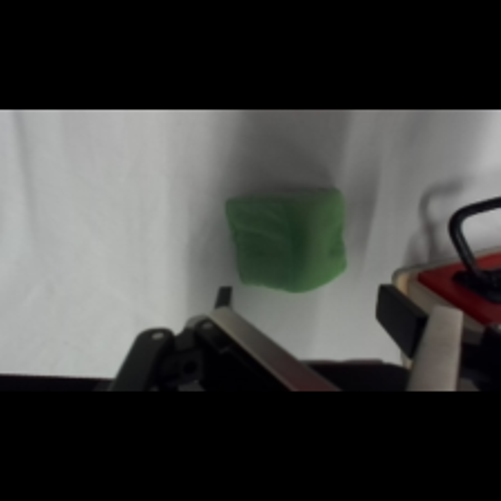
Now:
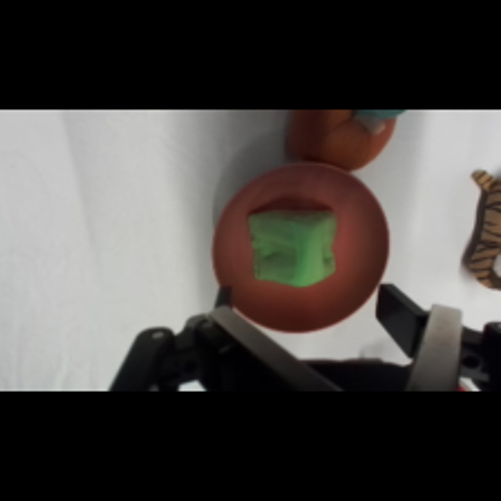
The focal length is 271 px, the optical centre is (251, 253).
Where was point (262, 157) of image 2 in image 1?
out of view
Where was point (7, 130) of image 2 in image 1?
out of view
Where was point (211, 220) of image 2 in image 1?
out of view
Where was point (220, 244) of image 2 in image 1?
out of view
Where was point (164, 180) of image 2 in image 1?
out of view
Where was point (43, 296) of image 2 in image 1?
out of view
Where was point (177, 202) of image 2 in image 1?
out of view
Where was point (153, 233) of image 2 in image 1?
out of view
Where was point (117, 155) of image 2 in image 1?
out of view
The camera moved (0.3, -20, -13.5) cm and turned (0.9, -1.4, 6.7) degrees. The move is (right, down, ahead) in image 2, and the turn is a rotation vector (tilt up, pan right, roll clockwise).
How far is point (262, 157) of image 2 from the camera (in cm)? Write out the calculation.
Same point in image 1: out of view, so can't triangulate
Depth ≈ 29.6 cm
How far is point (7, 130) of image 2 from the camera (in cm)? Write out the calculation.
Same point in image 1: out of view, so can't triangulate
Depth ≈ 28.0 cm
